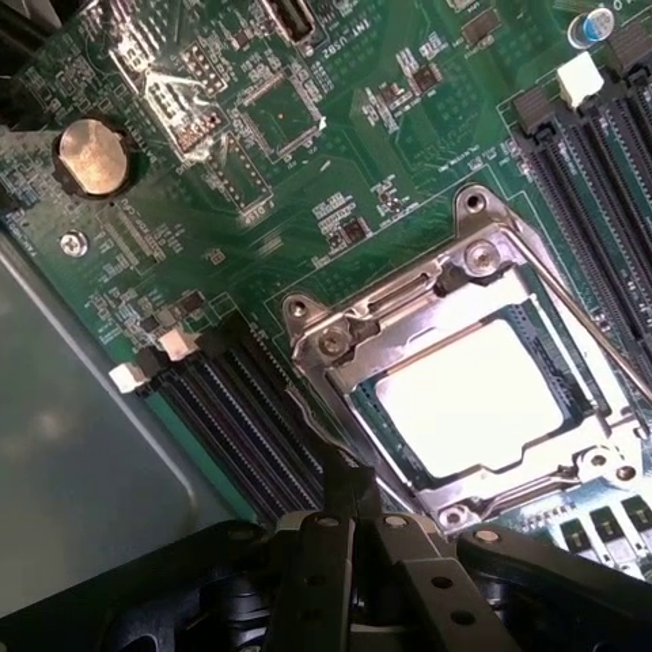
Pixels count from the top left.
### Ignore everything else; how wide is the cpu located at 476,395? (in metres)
0.042

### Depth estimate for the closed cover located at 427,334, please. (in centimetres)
14.5

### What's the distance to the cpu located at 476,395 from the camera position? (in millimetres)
149

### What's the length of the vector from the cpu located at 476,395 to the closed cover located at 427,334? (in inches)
0.9

